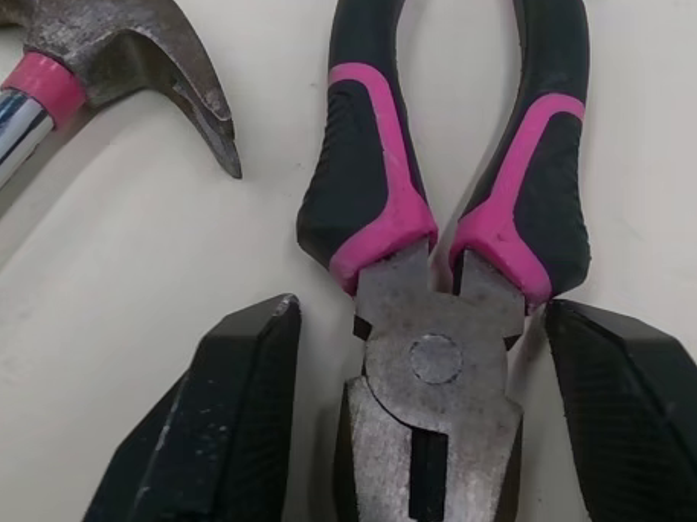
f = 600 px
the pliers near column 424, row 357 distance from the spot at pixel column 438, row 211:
38 mm
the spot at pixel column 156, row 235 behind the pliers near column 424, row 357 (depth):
22 mm
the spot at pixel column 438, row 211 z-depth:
114 mm
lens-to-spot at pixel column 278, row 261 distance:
107 mm
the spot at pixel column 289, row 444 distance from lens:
94 mm
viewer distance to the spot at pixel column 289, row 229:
110 mm
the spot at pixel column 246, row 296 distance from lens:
104 mm
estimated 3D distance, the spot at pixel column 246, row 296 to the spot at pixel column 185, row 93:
40 mm
